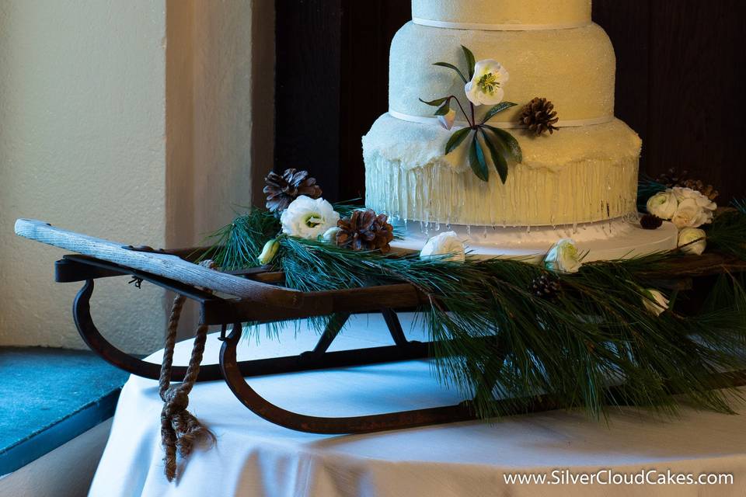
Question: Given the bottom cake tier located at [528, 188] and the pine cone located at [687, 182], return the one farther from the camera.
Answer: pine cone

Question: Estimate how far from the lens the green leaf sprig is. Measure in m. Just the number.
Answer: 1.69

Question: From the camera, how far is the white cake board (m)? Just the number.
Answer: 1.73

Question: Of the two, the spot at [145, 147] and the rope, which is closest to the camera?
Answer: rope

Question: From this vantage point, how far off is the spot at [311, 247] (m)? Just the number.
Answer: 1.68

